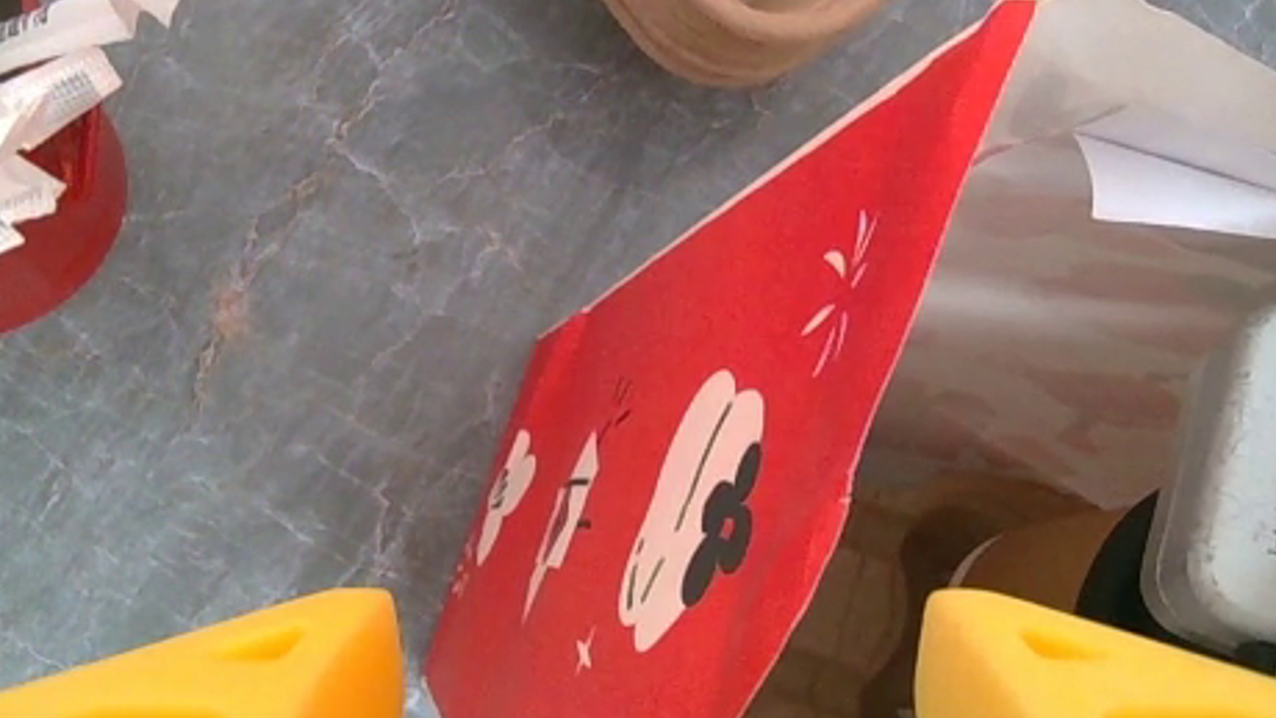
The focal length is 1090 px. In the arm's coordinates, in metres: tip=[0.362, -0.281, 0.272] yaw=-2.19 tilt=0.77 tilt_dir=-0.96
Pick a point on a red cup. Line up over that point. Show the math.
Red cup: at (67, 245)
Going straight down, the gripper lands at: (415, 565)
Offset right in the picture: about -0.100 m
Offset up in the picture: about 0.087 m
Picture right, in the arm's axes = (cos(yaw), sin(yaw)) = (cos(-2.19), sin(-2.19)) = (-0.580, -0.814)
Picture up, in the arm's axes = (-sin(yaw), cos(yaw)) = (0.814, -0.580)
Move = offset right * picture right + offset up * picture up = -0.100 * (-0.580, -0.814) + 0.087 * (0.814, -0.580) = (0.129, 0.031) m
Target = tip + move = (0.362, -0.281) + (0.129, 0.031) = (0.491, -0.250) m
Length of the move = sqrt(0.129^2 + 0.031^2) = 0.133 m
Lined up to begin with (within 0.02 m)? 0.133 >= 0.02, so no
